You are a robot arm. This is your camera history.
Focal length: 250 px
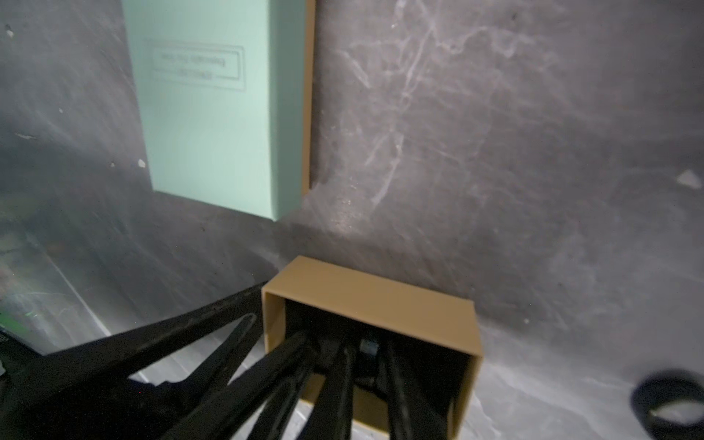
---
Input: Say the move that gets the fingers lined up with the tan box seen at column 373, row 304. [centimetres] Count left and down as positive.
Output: -0.3, -2.1
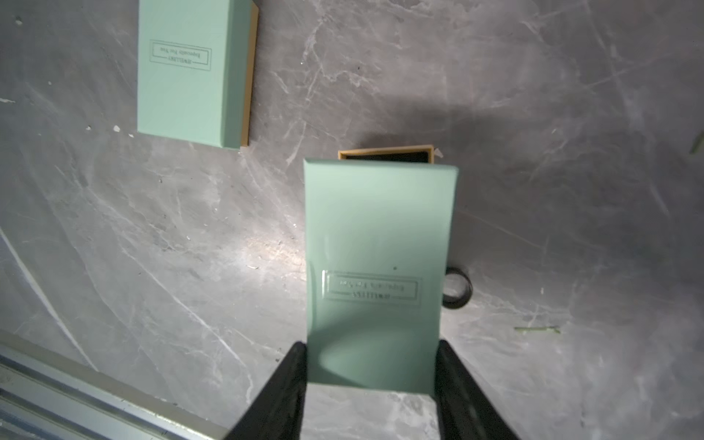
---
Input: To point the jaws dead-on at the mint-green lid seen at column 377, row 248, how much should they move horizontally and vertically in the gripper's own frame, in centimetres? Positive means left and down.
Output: -0.4, -4.3
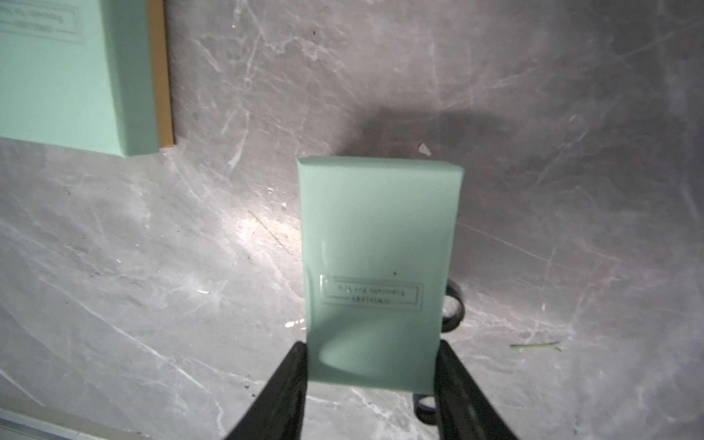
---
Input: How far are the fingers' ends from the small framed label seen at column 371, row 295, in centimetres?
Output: 2.8
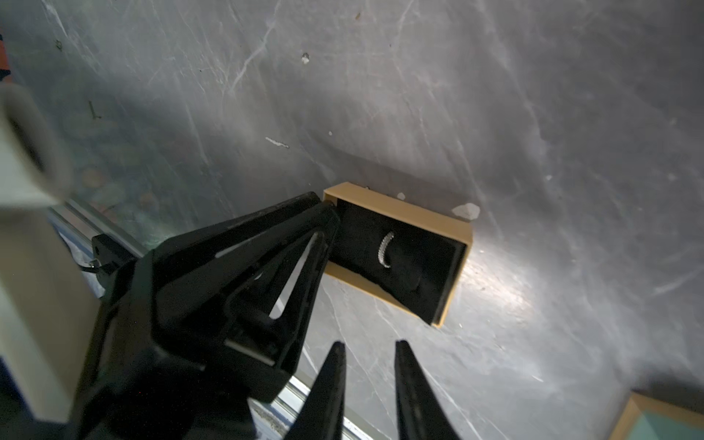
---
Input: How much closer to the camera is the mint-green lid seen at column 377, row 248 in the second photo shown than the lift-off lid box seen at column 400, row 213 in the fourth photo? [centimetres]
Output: 4.9
